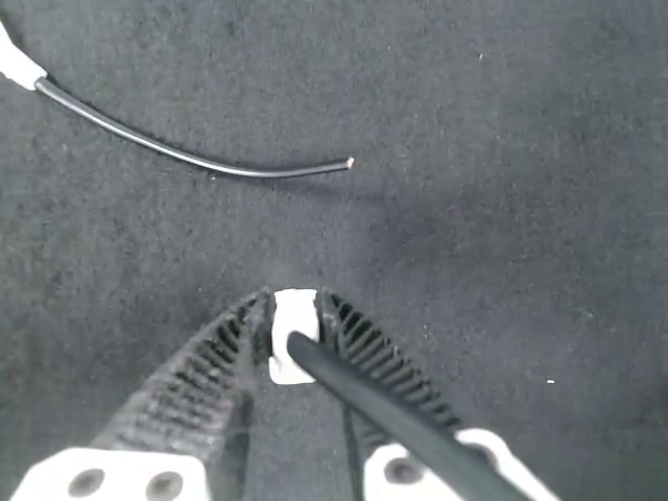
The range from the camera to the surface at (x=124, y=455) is 7.5 cm.
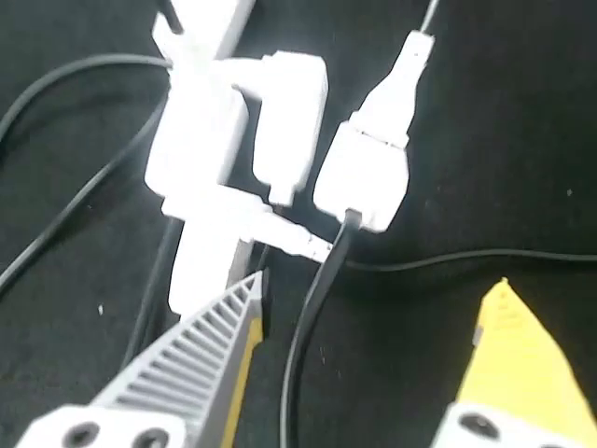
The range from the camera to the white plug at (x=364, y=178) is 13.4 cm.
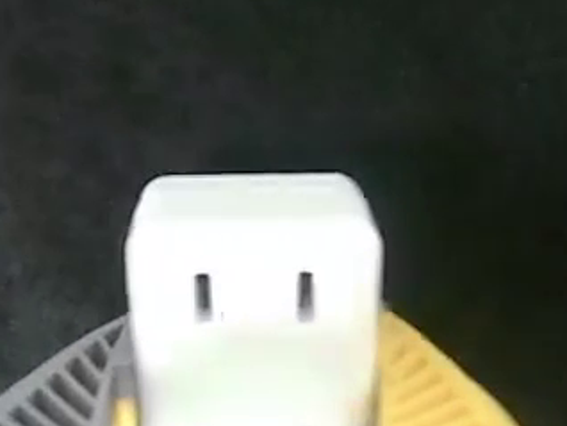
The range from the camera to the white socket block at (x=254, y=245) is 9.4 cm.
